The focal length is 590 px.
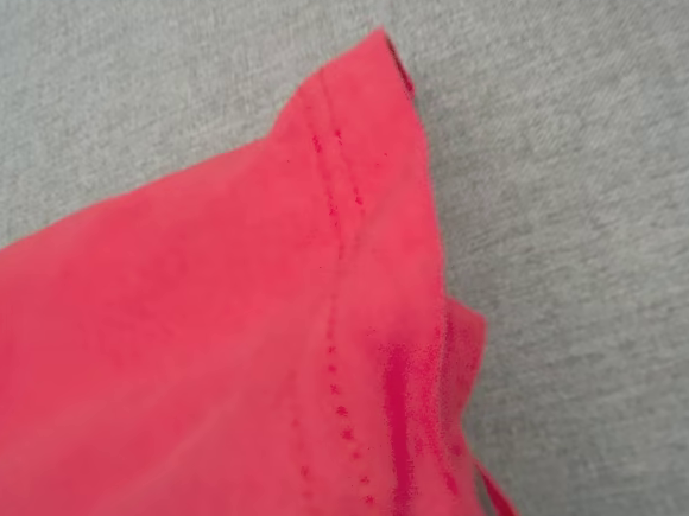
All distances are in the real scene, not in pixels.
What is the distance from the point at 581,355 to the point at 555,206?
28mm

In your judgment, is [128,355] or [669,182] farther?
[128,355]

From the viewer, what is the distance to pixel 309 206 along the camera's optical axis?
117mm

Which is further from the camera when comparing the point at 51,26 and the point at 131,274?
the point at 51,26

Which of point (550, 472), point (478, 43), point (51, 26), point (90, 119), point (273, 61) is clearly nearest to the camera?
point (550, 472)

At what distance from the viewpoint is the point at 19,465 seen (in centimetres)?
12.5

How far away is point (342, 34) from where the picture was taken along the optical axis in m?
0.14

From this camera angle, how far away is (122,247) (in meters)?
0.13

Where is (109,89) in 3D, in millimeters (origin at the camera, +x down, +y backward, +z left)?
(-49, -170, 68)

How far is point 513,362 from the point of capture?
0.10 meters

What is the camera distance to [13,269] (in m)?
0.14

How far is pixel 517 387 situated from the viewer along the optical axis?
103mm

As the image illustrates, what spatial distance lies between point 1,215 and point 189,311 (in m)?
0.09

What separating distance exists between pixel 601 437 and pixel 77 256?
0.11 m

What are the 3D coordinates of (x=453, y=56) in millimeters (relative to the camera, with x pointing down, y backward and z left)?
(-43, -128, -24)

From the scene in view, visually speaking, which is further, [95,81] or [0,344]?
[95,81]

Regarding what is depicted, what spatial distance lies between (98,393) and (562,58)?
123 millimetres

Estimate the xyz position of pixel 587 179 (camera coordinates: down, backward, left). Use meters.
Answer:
(-0.014, -0.109, -0.045)

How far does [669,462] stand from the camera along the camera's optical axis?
0.301 feet

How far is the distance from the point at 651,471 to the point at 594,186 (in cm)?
5.0

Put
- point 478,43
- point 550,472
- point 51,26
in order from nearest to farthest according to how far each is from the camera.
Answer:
point 550,472
point 478,43
point 51,26

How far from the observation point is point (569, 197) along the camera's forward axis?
0.11m

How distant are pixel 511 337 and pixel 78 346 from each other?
0.315 ft
